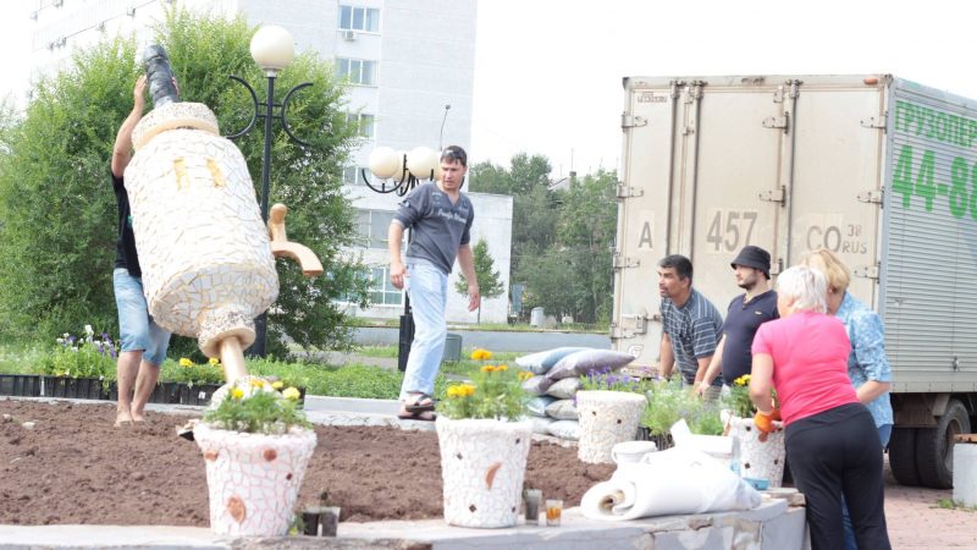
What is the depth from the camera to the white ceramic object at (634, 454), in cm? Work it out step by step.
Edges: (611, 457), (657, 447)
Physical size across the line of sight ≈ 24.1 cm
Size in the image = √((657 - 611)² + (457 - 447)²) = 47 px
Focal length ≈ 1380 px
Depth = focal length · physical size / size in the image = 1380 · 24.1 / 47 = 707.6 cm
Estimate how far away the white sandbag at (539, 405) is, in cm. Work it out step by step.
Edges: (529, 400), (556, 400)
Physical size across the line of sight ≈ 20.7 cm
Size in the image = 556 - 529 = 27 px
Depth = focal length · physical size / size in the image = 1380 · 20.7 / 27 = 1058.0 cm
